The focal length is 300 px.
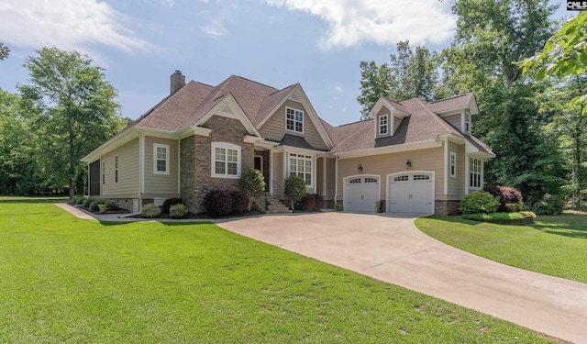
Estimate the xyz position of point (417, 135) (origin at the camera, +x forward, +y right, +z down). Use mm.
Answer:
(16141, 6785, -2003)

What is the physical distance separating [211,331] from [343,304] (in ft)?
6.12

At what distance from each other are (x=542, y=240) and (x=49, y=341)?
13135 millimetres

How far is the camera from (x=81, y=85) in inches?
1230

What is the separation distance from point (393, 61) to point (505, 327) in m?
38.3

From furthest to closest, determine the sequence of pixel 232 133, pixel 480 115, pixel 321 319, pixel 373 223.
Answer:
1. pixel 480 115
2. pixel 232 133
3. pixel 373 223
4. pixel 321 319

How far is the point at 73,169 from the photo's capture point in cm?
3036

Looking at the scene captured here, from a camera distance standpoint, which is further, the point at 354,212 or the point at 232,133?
the point at 354,212

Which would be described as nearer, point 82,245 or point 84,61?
point 82,245

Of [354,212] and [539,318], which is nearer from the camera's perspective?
[539,318]

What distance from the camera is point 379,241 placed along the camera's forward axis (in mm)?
8680

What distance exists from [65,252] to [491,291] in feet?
27.9

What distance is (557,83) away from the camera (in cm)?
2381

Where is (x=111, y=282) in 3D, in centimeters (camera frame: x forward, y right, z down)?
(478, -294, 178)

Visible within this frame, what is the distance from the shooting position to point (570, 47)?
108 inches

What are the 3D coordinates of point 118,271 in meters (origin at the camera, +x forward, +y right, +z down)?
(5.29, -3.13, 1.79)

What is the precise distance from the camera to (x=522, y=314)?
4.17 metres

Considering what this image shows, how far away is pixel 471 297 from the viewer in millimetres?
4754

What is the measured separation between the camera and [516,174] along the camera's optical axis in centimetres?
2194

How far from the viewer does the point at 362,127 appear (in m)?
21.4

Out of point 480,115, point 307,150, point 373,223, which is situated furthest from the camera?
point 480,115

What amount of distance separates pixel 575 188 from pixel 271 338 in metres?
28.0

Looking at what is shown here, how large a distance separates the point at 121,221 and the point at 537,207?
26016 millimetres
